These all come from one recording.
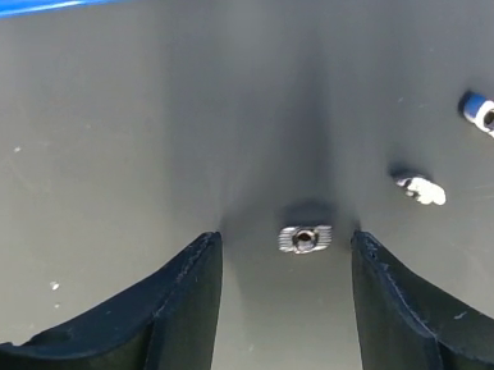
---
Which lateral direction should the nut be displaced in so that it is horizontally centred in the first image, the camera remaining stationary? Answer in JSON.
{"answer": "left"}
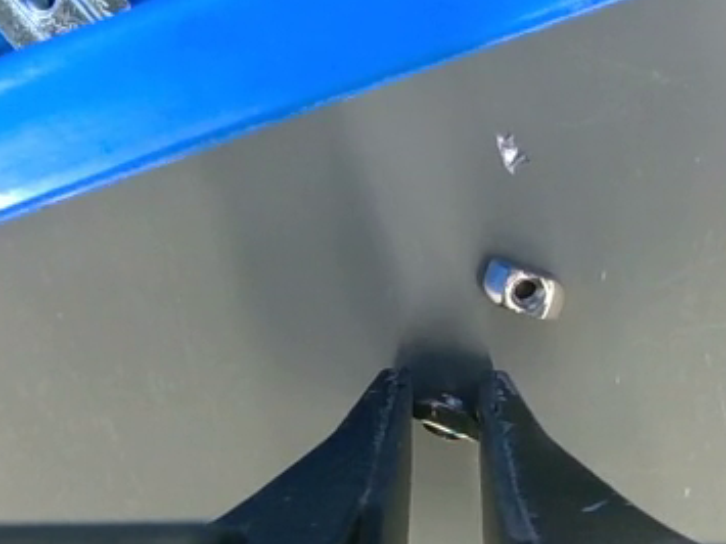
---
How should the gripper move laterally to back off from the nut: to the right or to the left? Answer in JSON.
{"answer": "left"}
